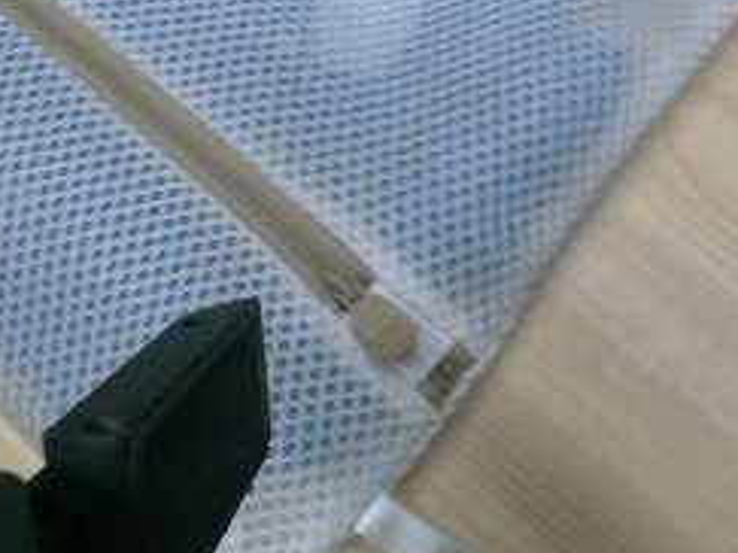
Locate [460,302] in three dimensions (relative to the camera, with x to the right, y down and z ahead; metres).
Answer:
(0.023, 0.007, 0.165)

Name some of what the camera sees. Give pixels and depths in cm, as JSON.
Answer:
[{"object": "zipper slider", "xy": [387, 329], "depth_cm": 16.3}]

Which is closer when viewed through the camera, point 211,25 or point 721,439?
point 721,439

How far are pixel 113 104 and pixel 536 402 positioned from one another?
0.14 m

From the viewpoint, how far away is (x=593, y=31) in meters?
0.17

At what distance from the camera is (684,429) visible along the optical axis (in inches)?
6.16

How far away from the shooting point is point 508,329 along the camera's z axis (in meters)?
0.17

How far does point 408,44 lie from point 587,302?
0.09 meters

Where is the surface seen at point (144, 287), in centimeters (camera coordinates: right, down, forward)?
(-5.5, 0.3, 17.4)

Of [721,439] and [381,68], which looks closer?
[721,439]

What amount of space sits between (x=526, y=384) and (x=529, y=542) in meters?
0.04

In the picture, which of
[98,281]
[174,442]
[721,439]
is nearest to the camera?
[174,442]

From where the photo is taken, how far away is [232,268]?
172mm

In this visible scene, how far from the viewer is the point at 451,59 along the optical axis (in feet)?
0.59

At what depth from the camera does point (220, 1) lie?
197 millimetres

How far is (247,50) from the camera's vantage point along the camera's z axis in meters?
0.19

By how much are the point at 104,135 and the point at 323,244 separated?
6.7 cm

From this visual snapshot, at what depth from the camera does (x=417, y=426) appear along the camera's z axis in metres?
0.16
